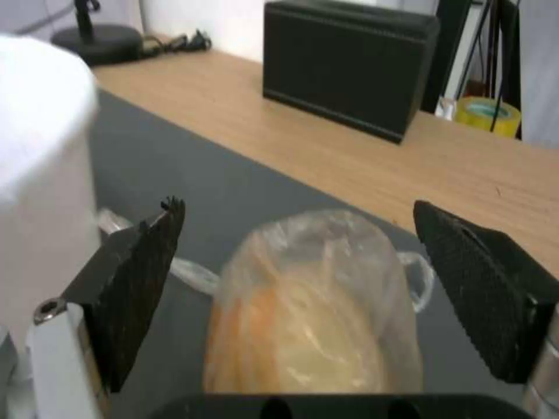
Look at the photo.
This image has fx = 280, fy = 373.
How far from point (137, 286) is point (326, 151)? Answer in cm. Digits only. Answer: 25.8
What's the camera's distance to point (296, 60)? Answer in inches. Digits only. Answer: 14.8
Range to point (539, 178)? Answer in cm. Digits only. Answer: 31.3
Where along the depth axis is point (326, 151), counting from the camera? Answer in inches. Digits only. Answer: 12.5
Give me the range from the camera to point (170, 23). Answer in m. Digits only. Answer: 0.663
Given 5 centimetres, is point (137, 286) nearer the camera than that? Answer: No
